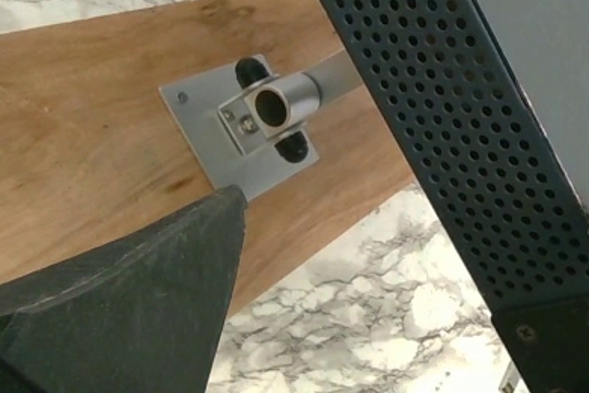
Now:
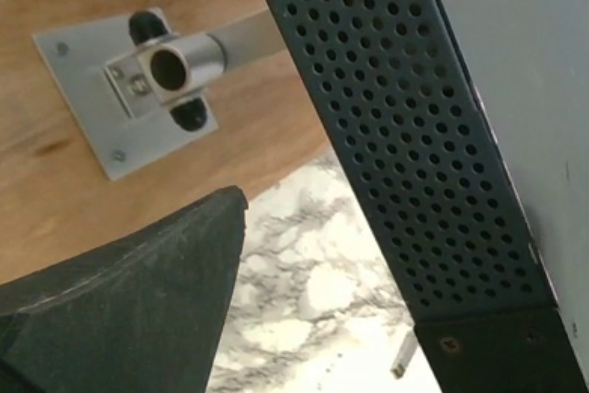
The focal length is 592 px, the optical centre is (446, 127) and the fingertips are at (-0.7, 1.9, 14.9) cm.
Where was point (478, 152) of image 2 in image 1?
[531, 147]
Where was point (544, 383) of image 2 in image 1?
out of view
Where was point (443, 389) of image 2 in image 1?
[525, 378]
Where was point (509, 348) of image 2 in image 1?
[581, 333]
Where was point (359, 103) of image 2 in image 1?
[422, 112]
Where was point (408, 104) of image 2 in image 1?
[464, 109]
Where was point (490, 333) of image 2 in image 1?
[561, 319]
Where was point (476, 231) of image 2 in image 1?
[538, 221]
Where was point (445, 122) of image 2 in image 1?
[498, 122]
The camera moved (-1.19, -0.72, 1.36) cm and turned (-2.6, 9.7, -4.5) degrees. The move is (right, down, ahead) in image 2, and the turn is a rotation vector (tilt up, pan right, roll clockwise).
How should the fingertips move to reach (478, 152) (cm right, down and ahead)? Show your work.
Match in image 1: (531, 147)
Lens distortion: small
With the camera's turn undone = (531, 147) rotated by (2.6, -9.7, 4.5) degrees = (430, 123)
Shift in x = 430 - 478 = -48 px
Pixels from centre = 430 - 446 = -16 px
Depth = (focal length × move right - pixels from centre × move ahead) / shift = (592 × (-1.19) - (-16) × 1.36) / (-48) = (-704.48 - (-21.76)) / (-48) = -682.72 / (-48) = 14.2 cm
Right of the camera = (x - centre x) × depth / focal length = (478 - 446) × 14.2 / 592 = 0.8 cm
Down from the camera = (y - centre y) × depth / focal length = (152 - 127) × 14.2 / 592 = 0.6 cm
From the fingertips = (right, down, depth) - fingertips = (0.8, 0.6, 14.2) - (-0.7, 1.9, 14.9) = (1.5, -1.3, -0.7) cm
Would closing now pinch that exact spot? maybe
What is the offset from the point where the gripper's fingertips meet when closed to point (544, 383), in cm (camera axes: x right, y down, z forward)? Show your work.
Match in image 1: out of view, so can't triangulate
Depth by eye ≈ 15.8 cm
Right of the camera = (x - centre x) × depth / focal length = (544 - 446) × 15.8 / 592 = 2.6 cm
Down from the camera = (y - centre y) × depth / focal length = (383 - 127) × 15.8 / 592 = 6.8 cm
From the fingertips = (right, down, depth) - fingertips = (2.6, 6.8, 15.8) - (-0.7, 1.9, 14.9) = (3.3, 4.9, 0.9) cm
Would closing now pinch that exact spot? no
